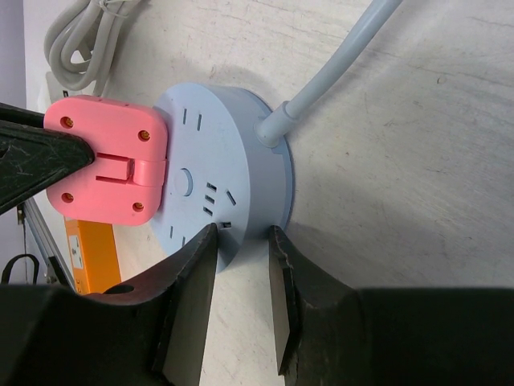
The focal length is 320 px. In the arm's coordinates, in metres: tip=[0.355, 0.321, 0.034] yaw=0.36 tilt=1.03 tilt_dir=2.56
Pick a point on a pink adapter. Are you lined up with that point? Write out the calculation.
Pink adapter: pixel (118, 189)
Going straight down, the gripper lands at: (243, 232)
Error right in the image ≈ -0.063 m
Error up in the image ≈ 0.018 m
Image right, in the arm's axes = (cos(yaw), sin(yaw)) = (cos(0.36), sin(0.36)) = (0.936, 0.352)
Image up, in the arm's axes = (-sin(yaw), cos(yaw)) = (-0.352, 0.936)
Move = error right · image right + error up · image up = -0.063 · (0.936, 0.352) + 0.018 · (-0.352, 0.936) = (-0.065, -0.005) m
Target = tip + move = (0.355, 0.321) + (-0.065, -0.005) = (0.290, 0.316) m
Distance to move = √((-0.065)² + (-0.005)²) = 0.065 m
Lined up (within 0.02 m)? 0.065 ≥ 0.02, so no
